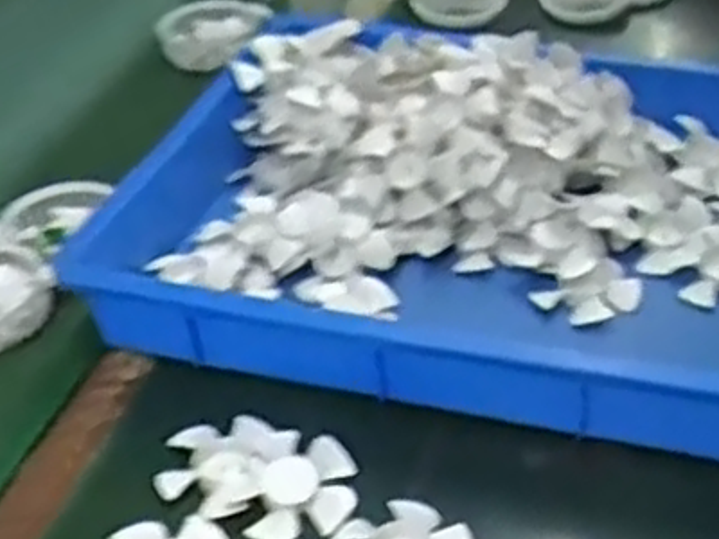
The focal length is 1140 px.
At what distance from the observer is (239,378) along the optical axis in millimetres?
733

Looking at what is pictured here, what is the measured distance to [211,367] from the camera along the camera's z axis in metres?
0.74

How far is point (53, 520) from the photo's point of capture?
0.65m

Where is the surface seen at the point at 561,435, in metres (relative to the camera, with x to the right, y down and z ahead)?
(0.121, 0.099, 0.670)

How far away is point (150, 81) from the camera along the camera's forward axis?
112.2cm

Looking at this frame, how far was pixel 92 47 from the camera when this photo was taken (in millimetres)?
1185

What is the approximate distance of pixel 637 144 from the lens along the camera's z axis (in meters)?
0.87

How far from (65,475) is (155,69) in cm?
54.8

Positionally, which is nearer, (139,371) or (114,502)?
(114,502)

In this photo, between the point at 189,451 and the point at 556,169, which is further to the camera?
the point at 556,169

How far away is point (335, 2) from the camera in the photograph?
1.07m

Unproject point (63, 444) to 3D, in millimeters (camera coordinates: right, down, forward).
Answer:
(-180, 108, 710)

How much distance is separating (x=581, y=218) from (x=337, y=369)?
22.1cm

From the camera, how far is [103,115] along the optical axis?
1.09 m

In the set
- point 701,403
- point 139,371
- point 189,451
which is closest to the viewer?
point 701,403

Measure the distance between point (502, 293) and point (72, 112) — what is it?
0.51m

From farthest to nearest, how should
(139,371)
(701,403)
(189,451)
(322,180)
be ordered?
(322,180) → (139,371) → (189,451) → (701,403)

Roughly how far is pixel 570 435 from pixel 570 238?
0.18 metres

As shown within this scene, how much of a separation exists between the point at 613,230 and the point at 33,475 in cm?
42.2

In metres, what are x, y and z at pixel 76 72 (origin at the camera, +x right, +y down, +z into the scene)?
(-0.271, -0.189, 1.148)

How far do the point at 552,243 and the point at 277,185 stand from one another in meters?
0.22

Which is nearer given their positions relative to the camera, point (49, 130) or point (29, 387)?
point (29, 387)

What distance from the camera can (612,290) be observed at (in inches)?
30.11
